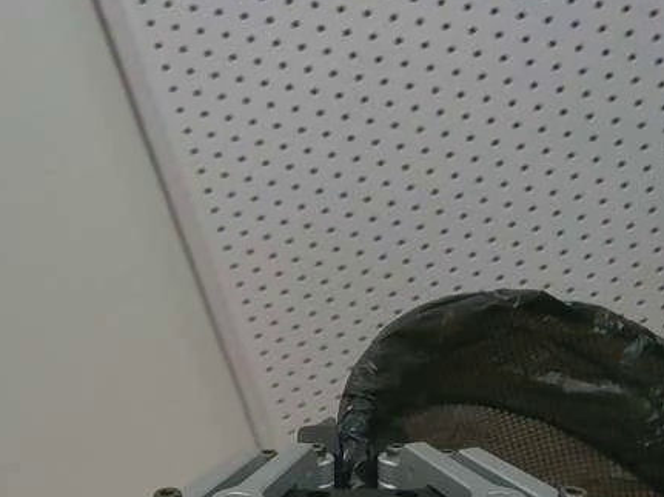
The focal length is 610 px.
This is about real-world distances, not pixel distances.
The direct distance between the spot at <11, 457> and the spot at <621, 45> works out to 694 mm.
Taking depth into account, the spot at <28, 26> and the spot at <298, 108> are 245 mm apart.
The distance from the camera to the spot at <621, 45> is 452 mm.
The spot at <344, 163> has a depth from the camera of 487 mm.
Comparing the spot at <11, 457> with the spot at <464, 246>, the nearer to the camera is the spot at <464, 246>.
